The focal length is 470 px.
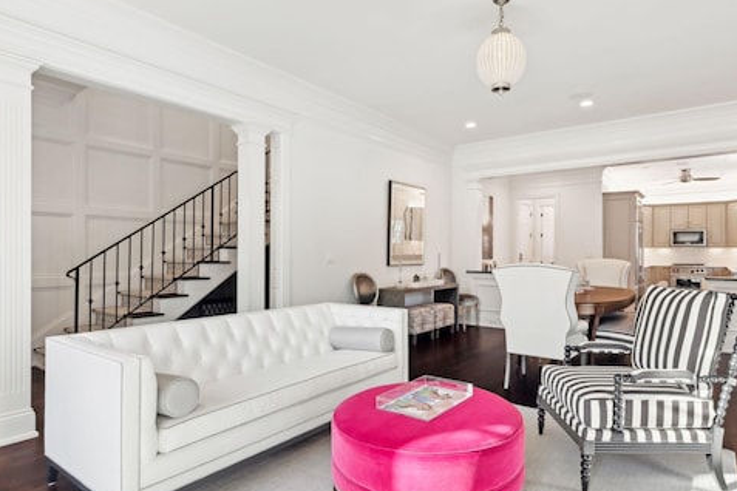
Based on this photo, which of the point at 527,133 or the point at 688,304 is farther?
the point at 527,133

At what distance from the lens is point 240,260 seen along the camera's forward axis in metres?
4.41

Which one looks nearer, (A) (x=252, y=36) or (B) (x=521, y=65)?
(B) (x=521, y=65)

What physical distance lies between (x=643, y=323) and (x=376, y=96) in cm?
351

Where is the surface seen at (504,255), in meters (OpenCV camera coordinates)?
(2.82, 0.21, 9.38)

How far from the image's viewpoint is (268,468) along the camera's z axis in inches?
103

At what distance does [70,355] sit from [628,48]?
4.35 m

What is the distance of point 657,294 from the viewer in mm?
2961

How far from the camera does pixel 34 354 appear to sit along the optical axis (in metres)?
5.01

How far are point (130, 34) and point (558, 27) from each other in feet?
10.2

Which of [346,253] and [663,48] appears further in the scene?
[346,253]

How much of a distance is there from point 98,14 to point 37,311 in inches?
133

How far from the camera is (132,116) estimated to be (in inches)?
232

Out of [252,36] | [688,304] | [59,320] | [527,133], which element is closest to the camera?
[688,304]

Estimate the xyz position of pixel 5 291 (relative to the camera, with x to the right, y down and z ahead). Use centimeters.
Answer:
(-219, 28, 302)

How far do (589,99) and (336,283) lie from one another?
3.45 meters

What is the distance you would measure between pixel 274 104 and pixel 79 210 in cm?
263

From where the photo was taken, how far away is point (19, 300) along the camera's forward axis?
10.1 feet

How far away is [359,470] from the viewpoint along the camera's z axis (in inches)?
75.3

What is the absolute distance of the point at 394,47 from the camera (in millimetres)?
3848

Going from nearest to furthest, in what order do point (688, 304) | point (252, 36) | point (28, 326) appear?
point (688, 304) → point (28, 326) → point (252, 36)

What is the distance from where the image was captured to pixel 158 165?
20.0ft

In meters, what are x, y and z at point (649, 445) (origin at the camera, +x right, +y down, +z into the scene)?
(1.43, 1.02, 2.25)
